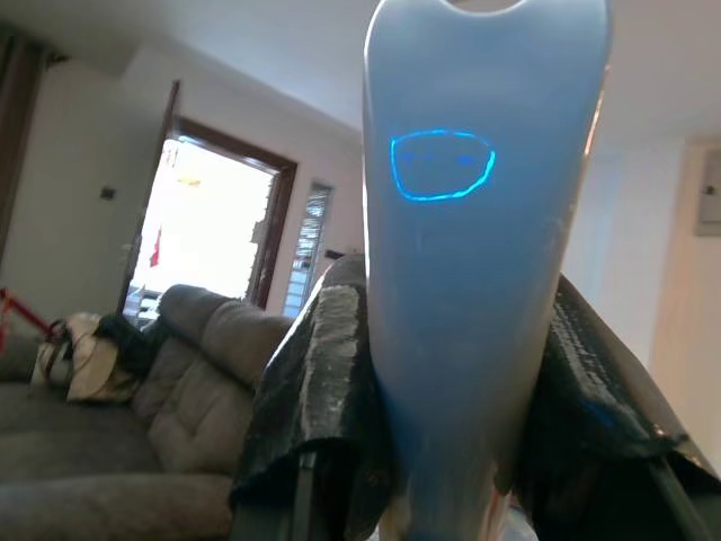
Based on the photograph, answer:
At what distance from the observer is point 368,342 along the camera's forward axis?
0.060 meters

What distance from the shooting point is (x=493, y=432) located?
60 mm

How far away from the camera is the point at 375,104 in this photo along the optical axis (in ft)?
0.203

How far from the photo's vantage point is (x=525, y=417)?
6.1 cm

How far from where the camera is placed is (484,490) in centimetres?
6.5

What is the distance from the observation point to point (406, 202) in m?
0.059

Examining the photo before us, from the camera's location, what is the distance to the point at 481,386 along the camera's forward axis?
0.057 metres

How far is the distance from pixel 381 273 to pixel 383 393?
1.6 cm

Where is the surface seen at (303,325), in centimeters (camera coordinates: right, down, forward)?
(-0.8, 0.9, 6.5)

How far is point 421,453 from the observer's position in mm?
61

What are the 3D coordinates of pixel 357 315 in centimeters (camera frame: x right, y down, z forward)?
(-0.1, 0.7, 6.2)

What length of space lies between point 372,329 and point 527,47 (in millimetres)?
42

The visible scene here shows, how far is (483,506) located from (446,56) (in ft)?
0.208

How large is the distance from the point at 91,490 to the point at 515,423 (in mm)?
1084

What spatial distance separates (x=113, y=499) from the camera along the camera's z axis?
88.5cm

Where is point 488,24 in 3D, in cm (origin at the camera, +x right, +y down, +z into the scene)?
(1.6, -3.1, 5.8)

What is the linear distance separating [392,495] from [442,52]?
61 mm
